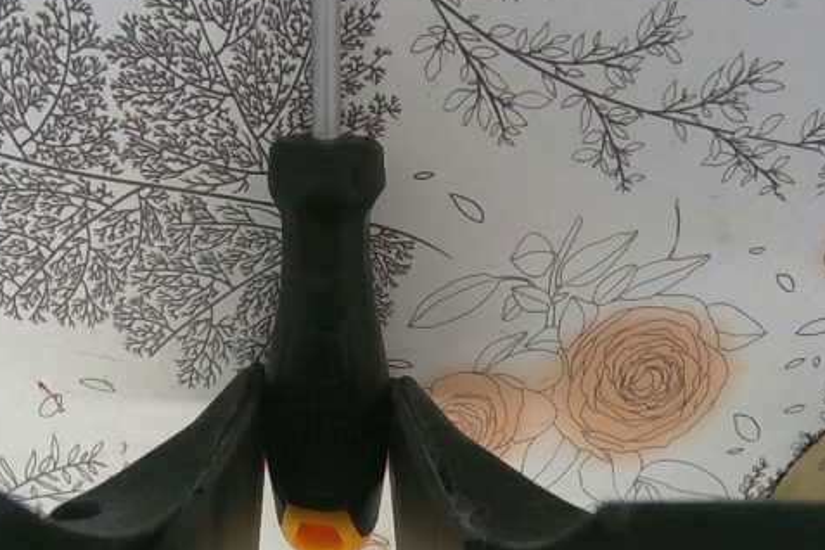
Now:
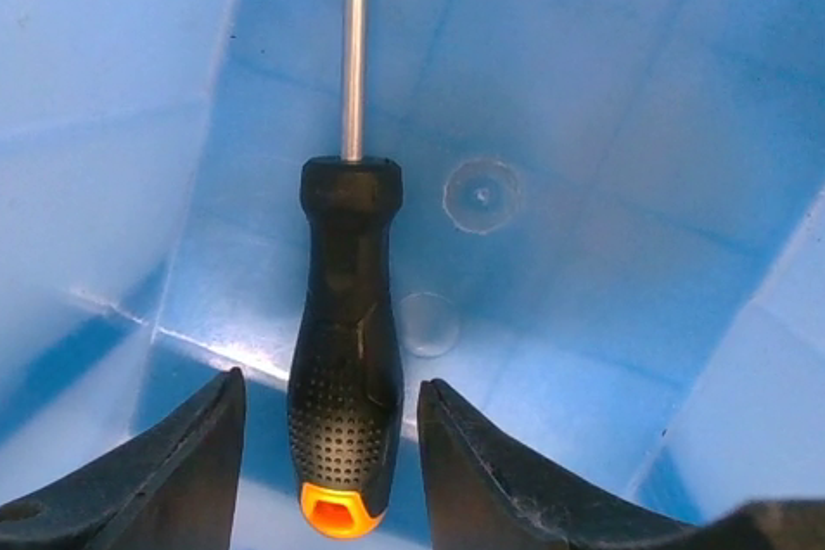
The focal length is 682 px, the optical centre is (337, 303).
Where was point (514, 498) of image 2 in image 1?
on the gripper
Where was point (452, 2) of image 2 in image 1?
out of view
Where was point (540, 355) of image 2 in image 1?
out of view
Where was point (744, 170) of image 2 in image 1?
out of view
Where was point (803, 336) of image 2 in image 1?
out of view
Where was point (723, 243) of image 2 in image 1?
out of view
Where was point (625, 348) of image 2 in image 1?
out of view
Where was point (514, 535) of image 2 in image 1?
on the gripper
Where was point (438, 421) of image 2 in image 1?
on the gripper
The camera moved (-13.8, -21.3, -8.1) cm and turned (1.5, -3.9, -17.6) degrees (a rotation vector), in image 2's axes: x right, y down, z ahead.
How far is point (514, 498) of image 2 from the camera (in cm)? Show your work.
In image 1: it moves with the camera, so can't triangulate
Depth by eye ≈ 8.0 cm
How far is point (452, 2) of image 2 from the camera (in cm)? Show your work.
In image 1: out of view, so can't triangulate
Depth by eye ≈ 13.7 cm
